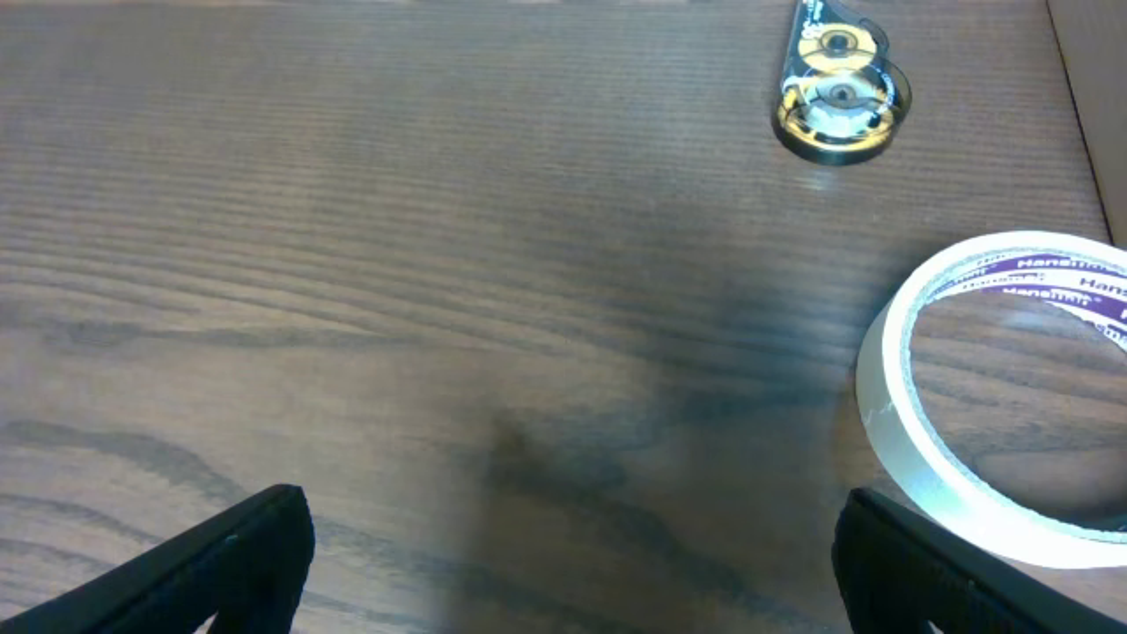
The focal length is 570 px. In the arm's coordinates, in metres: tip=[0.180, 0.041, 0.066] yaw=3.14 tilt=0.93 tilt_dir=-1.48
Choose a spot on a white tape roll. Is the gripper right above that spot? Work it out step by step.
White tape roll: pixel (987, 460)
Spot straight below the gripper: (599, 555)
Error right in the image ≈ 0.113 m
Error up in the image ≈ 0.025 m
Image right, in the arm's axes = (cos(yaw), sin(yaw)) = (cos(3.14), sin(3.14)) = (-1.000, 0.002)
Image up, in the arm's axes = (-sin(yaw), cos(yaw)) = (-0.002, -1.000)
Move = error right × image right + error up × image up = 0.113 × (-1.000, 0.002) + 0.025 × (-0.002, -1.000) = (-0.113, -0.025) m
Target = tip + move = (0.180, 0.041) + (-0.113, -0.025) = (0.067, 0.016) m
Length of the move = √((-0.113)² + (-0.025)²) = 0.116 m
Lined up (within 0.02 m)? 0.116 ≥ 0.02, so no
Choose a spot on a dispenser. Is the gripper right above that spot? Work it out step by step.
Dispenser: pixel (840, 92)
Spot straight below the gripper: (599, 555)
Error right in the image ≈ 0.095 m
Error up in the image ≈ 0.159 m
Image right, in the arm's axes = (cos(yaw), sin(yaw)) = (cos(3.14), sin(3.14)) = (-1.000, 0.002)
Image up, in the arm's axes = (-sin(yaw), cos(yaw)) = (-0.002, -1.000)
Move = error right × image right + error up × image up = 0.095 × (-1.000, 0.002) + 0.159 × (-0.002, -1.000) = (-0.095, -0.159) m
Target = tip + move = (0.180, 0.041) + (-0.095, -0.159) = (0.085, -0.118) m
Length of the move = √((-0.095)² + (-0.159)²) = 0.185 m
Lined up (within 0.02 m)? 0.185 ≥ 0.02, so no
